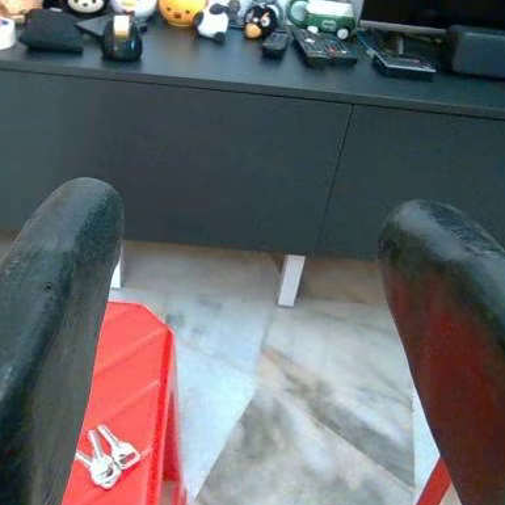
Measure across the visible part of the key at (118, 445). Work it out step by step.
True span ~ 4.2 cm
Endpoints: (103, 425), (133, 465)
Apparent span = sqrt((133 - 103)**2 + (465 - 425)**2) = 50 px
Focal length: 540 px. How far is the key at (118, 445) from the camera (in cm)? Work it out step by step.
Depth = focal length * true span / apparent span = 540 * 4.2 / 50 = 45.4 cm
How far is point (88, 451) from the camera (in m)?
0.433
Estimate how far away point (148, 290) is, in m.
1.215
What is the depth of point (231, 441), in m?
0.925
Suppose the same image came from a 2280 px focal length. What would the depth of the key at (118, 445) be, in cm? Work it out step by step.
Depth = focal length * true span / apparent span = 2280 * 4.2 / 50 = 191.5 cm
